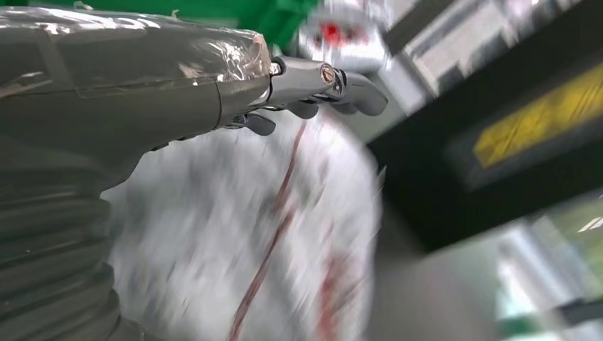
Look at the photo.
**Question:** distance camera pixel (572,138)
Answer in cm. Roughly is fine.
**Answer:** 23 centimeters.

